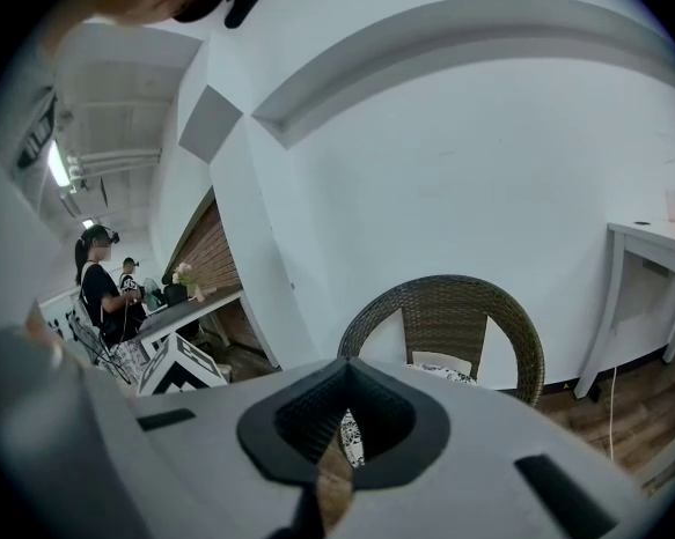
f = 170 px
- Point to a chair, then give the depth in inches. Answer null if you can't see it.
- (450, 301), 18.4 in
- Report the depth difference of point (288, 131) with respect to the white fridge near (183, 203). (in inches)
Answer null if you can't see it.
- null
